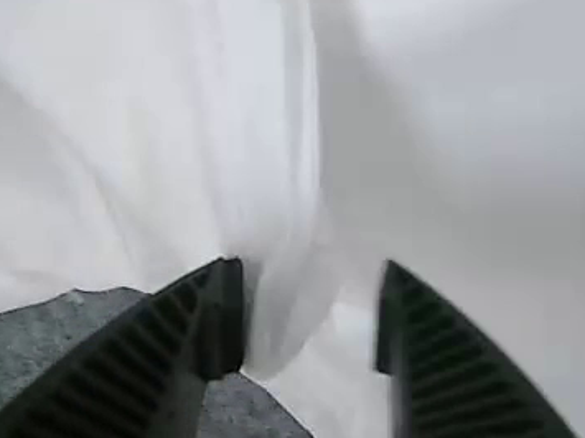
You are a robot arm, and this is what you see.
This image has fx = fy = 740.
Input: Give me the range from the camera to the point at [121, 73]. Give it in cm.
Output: 13.6
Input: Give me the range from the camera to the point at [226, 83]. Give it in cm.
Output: 13.4
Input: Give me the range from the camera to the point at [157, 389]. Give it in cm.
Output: 10.2
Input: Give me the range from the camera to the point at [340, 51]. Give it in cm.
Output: 12.6
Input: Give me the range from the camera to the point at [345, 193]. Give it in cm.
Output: 14.4
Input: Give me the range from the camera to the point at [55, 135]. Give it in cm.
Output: 14.6
